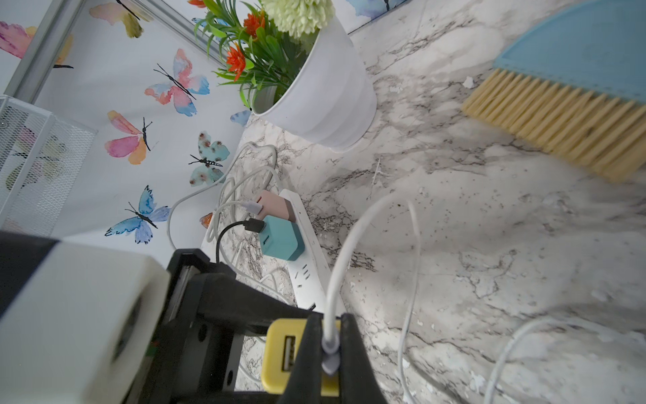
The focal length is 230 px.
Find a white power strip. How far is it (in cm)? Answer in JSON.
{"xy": [308, 270], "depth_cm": 25.2}
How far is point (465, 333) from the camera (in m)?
0.16
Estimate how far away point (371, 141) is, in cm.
27.8
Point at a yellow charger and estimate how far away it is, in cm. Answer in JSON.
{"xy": [286, 330], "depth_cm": 9.0}
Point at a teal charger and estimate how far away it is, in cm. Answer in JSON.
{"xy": [281, 240], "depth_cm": 24.8}
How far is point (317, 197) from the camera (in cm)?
32.0
